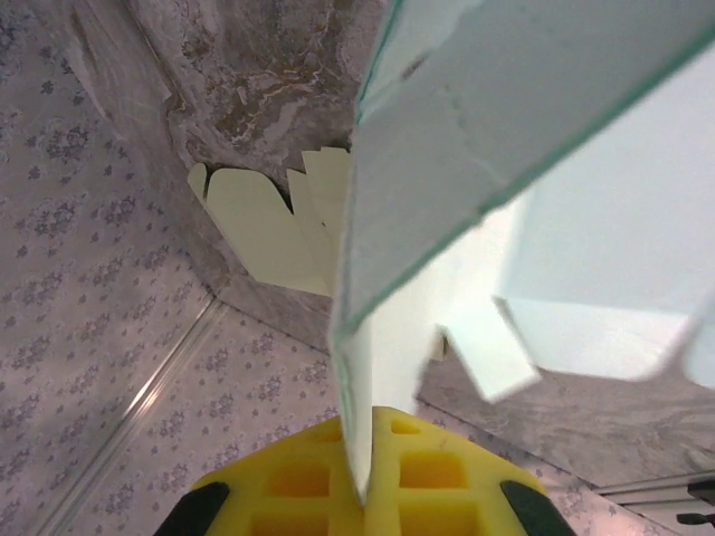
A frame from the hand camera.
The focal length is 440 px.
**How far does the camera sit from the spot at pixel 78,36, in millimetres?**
about 354 millimetres

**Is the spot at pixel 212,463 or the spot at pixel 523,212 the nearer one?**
the spot at pixel 523,212

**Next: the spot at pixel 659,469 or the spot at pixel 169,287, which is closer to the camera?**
the spot at pixel 659,469

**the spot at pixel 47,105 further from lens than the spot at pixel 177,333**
no

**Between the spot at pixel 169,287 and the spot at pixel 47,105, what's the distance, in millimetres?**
about 350 millimetres

